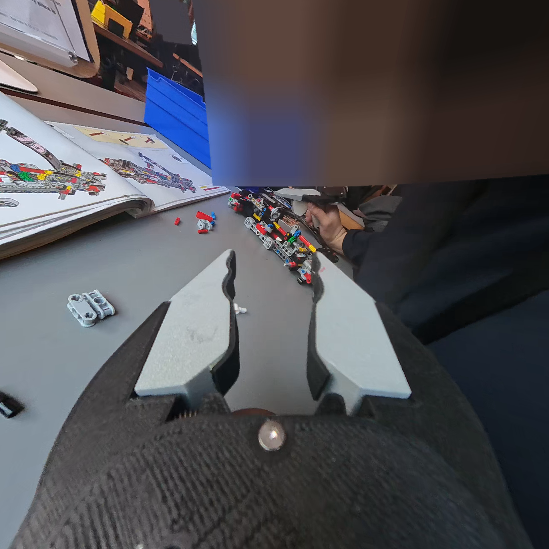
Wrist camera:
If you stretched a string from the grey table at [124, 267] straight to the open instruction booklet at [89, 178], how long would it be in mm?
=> 110
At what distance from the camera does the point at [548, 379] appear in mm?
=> 173
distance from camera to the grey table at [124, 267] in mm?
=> 200
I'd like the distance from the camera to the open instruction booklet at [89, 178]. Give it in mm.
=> 230
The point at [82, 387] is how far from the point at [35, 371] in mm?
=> 23
